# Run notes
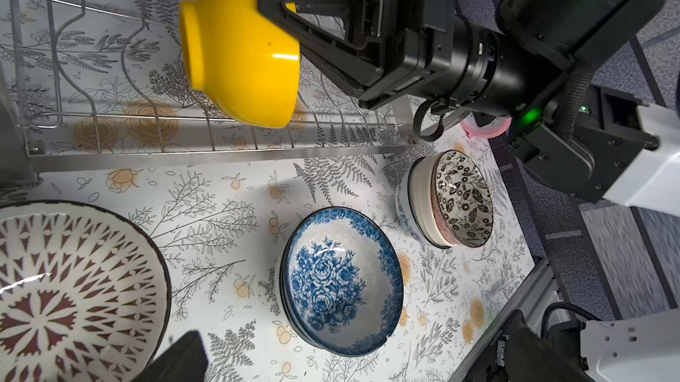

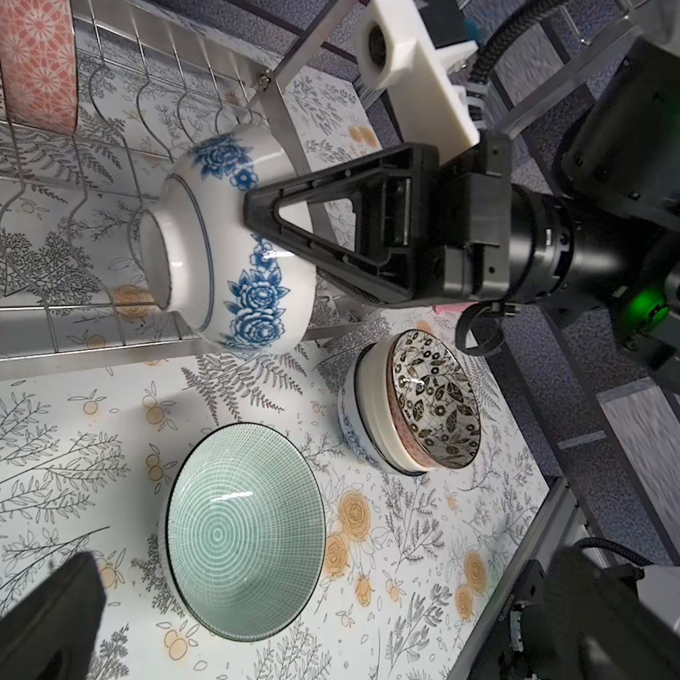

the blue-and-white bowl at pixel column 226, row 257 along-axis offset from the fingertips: 12.9 centimetres
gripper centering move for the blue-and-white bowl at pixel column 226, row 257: left by 4.1 centimetres / up by 1.6 centimetres
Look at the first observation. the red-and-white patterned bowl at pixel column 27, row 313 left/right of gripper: left
